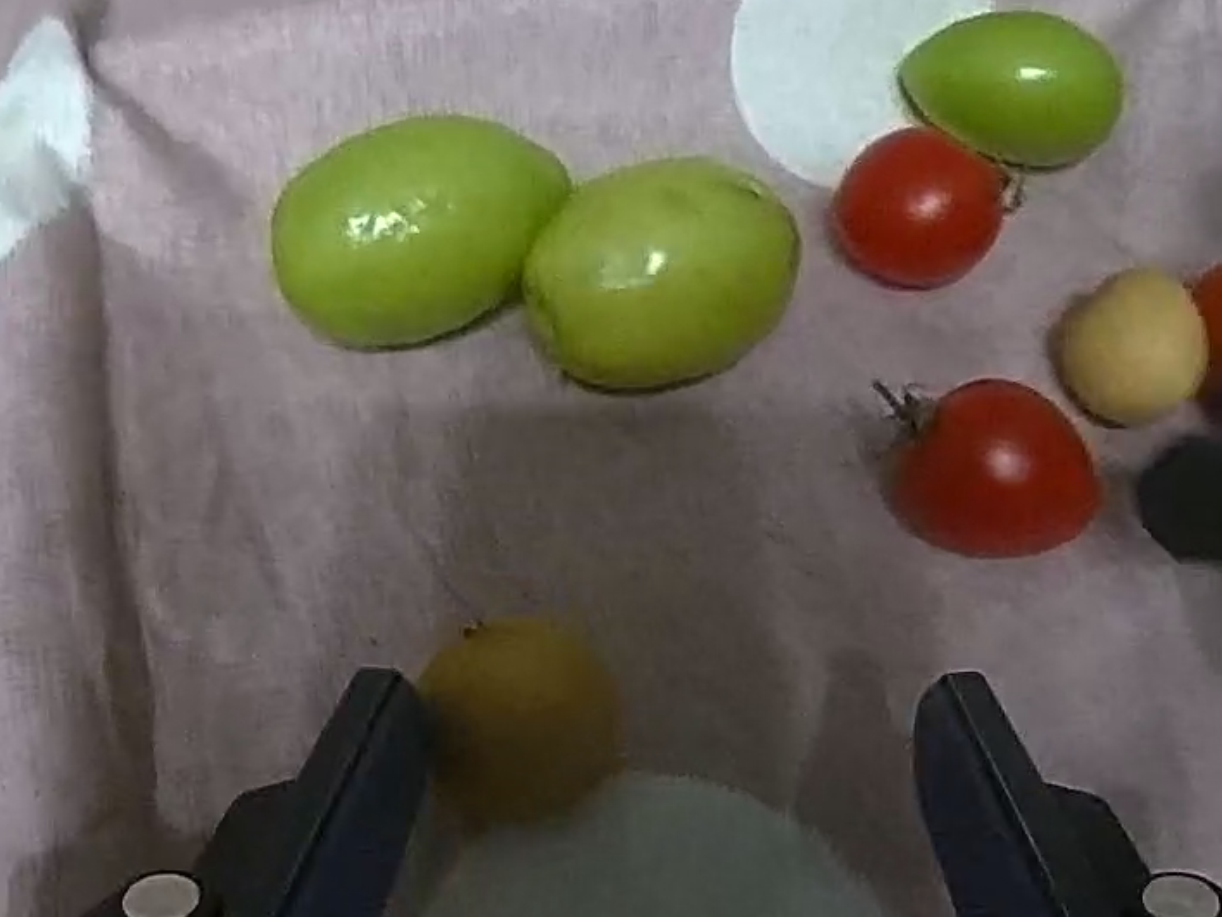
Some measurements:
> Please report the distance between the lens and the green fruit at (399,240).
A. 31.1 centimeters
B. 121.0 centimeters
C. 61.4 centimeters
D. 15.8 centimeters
D
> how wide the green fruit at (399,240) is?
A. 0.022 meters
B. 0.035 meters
B
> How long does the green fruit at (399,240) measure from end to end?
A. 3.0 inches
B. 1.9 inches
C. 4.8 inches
B
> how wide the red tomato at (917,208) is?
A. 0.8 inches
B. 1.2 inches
B
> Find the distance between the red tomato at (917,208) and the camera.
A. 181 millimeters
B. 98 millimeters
A
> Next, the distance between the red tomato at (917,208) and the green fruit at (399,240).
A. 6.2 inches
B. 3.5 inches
B
